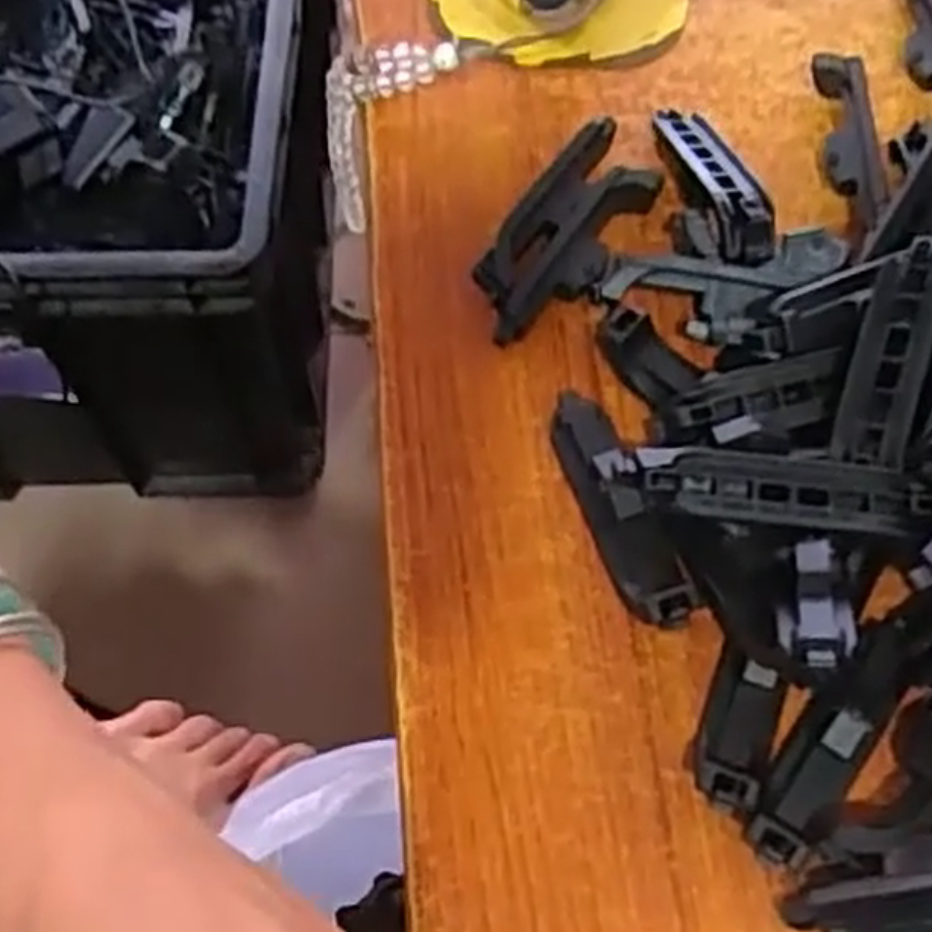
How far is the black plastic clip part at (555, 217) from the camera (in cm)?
36.4
